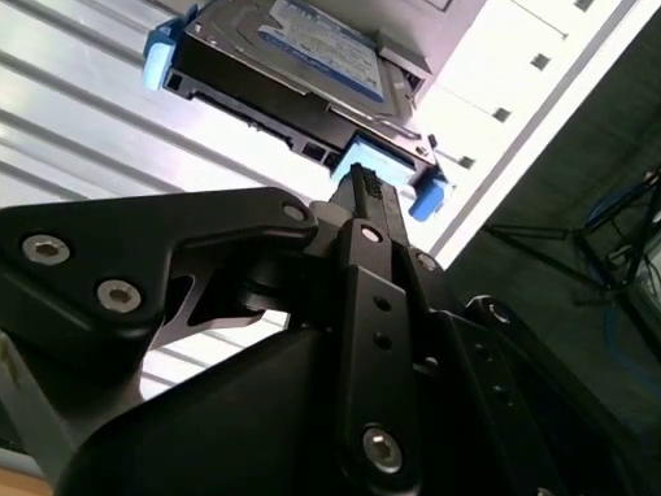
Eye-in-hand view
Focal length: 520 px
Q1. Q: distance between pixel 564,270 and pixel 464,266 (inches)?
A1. 12.6

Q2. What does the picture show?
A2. A black gripper is at the edge of a hard drive held in a caddy with blue tabs.

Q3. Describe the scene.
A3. A black robotic gripper reaches toward a hard drive in a black caddy with blue tabs. The drive rests on a pale, ridged surface beside a white edge with small square holes. The floor to the right is dark, with a black stand and some cables.

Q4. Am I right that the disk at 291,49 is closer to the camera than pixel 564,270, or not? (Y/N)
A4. Y

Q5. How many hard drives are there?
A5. There is one hard drive.

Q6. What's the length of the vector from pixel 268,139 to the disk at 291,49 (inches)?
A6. 5.9

